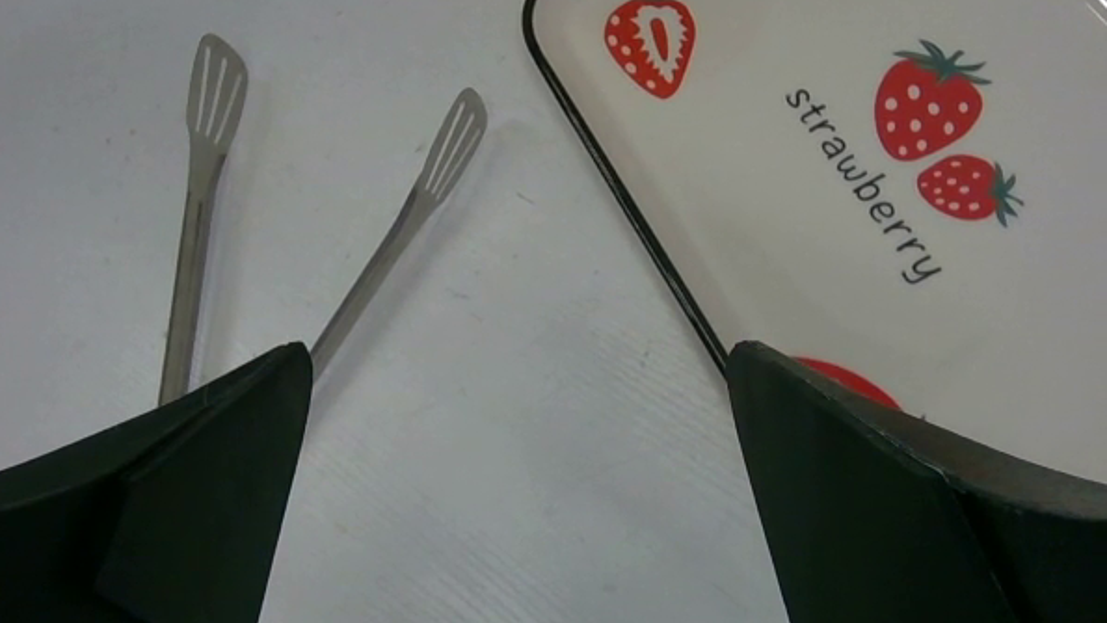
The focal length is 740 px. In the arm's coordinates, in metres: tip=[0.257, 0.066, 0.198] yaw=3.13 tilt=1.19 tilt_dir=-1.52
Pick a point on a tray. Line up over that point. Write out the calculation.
Tray: pixel (828, 67)
Going straight down, the gripper lands at: (586, 423)
Offset right in the image ≈ 0.122 m
Offset up in the image ≈ 0.168 m
Image right, in the arm's axes = (cos(yaw), sin(yaw)) = (cos(3.13), sin(3.13)) = (-1.000, 0.012)
Image up, in the arm's axes = (-sin(yaw), cos(yaw)) = (-0.012, -1.000)
Move = offset right * image right + offset up * image up = 0.122 * (-1.000, 0.012) + 0.168 * (-0.012, -1.000) = (-0.124, -0.167) m
New position = tip + move = (0.257, 0.066) + (-0.124, -0.167) = (0.133, -0.101) m
Length of the move = sqrt((-0.124)^2 + (-0.167)^2) = 0.208 m
Lined up already (within 0.02 m)? 0.208 >= 0.02, so no
